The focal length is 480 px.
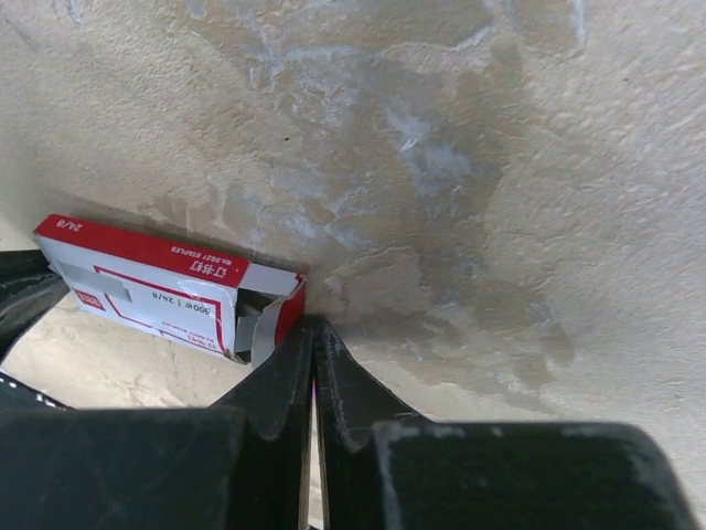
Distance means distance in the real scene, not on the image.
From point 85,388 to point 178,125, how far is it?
0.609 feet

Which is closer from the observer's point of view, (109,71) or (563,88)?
(563,88)

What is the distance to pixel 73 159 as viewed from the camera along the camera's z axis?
133mm

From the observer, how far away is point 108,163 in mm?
130

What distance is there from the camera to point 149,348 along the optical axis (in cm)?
19.2

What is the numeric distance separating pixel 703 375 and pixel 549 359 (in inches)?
1.32

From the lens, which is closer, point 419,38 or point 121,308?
point 419,38

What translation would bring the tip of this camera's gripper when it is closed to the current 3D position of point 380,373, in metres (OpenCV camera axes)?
(0.021, 0.007, 0.009)

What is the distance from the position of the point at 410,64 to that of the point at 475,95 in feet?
0.044

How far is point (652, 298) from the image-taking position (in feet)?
0.359

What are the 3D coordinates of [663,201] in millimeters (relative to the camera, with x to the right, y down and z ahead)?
(59, -12, 95)

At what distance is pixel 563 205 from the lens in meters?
0.101

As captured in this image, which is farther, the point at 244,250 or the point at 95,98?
the point at 244,250

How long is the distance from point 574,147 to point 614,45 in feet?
0.060

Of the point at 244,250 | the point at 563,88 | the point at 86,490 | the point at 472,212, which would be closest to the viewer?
the point at 86,490

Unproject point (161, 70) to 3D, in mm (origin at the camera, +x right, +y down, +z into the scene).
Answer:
(-44, -44, 106)

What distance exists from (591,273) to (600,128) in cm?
3.4

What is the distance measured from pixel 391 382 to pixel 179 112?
0.338 feet

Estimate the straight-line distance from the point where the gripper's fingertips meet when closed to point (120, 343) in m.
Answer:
0.099

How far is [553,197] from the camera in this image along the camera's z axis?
0.330 ft

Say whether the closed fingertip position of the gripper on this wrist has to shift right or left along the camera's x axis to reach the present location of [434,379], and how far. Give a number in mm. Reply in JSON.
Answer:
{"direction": "right", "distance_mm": 38}

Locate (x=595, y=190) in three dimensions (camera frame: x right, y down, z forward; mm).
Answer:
(47, -15, 97)

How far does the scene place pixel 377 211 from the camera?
0.378 ft

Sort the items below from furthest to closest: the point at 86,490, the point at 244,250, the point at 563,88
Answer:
the point at 244,250
the point at 563,88
the point at 86,490

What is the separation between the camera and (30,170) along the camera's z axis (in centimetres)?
14.1

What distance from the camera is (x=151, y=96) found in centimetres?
11.1

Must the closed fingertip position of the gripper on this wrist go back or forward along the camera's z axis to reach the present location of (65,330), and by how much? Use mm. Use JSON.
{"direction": "forward", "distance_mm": 57}
